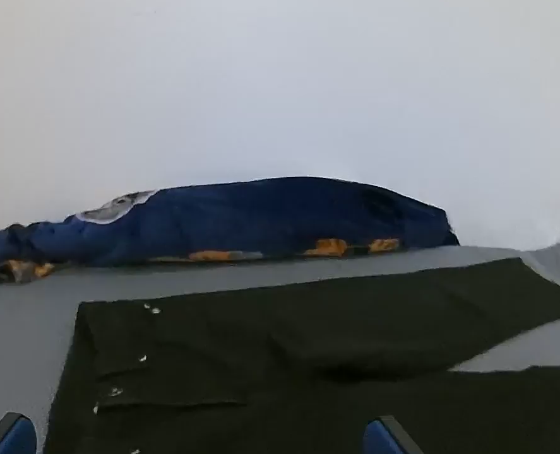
From where this photo was taken, how far away is the surface at (x=521, y=378)? 36.5 centimeters
How much farther away does the surface at (x=327, y=124) sit than the surface at (x=238, y=314)? 21.6 centimeters
Is it the surface at (x=481, y=223) or the surface at (x=44, y=43) that's farther from the camera? The surface at (x=481, y=223)
